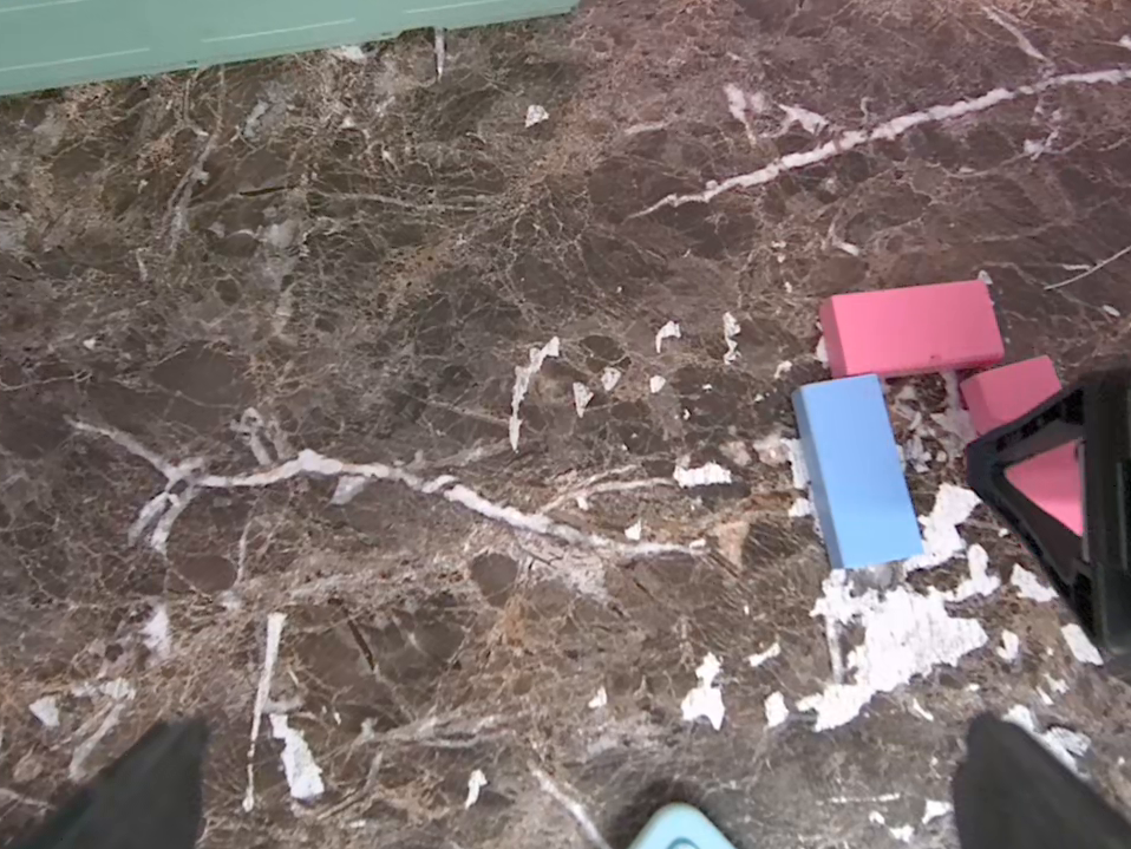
Q1. Which image direction, left or right, takes a centred tool away from the blue block at (869, 526)?
A) left B) right
A1. A

Q2. If the camera panned right, would the blue block at (869, 526)'s distance from the centre of the view grow?
A) yes B) no
A2. B

Q3. Compared with panning right, does panning the camera left carry less or more chance of the pink building block at (995, 397) blocking the middle of the view?
A) less B) more
A3. A

Q4. If you had to point to where the pink building block at (995, 397) is, would you point right or left of centre?
A) right B) left
A4. A

